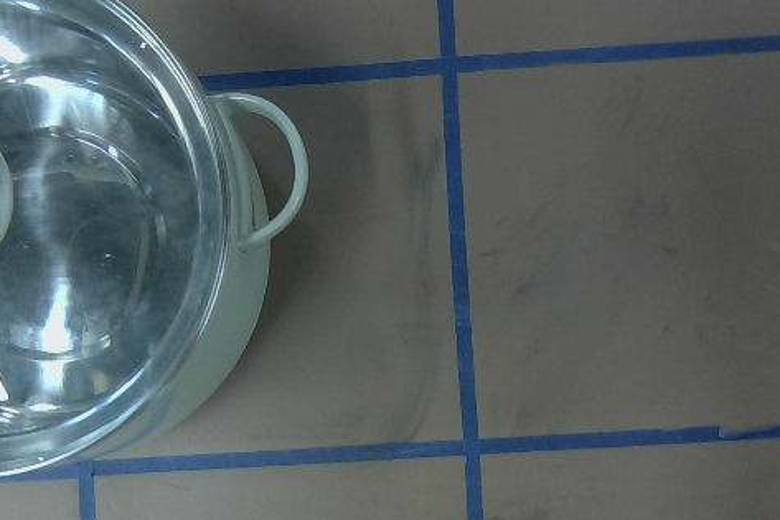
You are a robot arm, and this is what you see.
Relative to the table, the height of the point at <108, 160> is 8 cm.
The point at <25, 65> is 8 cm above the table.
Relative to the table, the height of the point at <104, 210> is 8 cm.
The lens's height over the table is 48 cm.
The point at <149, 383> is 13 cm above the table.
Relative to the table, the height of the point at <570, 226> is 0 cm.
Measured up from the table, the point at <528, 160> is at 0 cm.
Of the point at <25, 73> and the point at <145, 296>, the point at <25, 73> is higher.
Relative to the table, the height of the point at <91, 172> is 8 cm.
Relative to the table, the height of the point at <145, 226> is 8 cm.
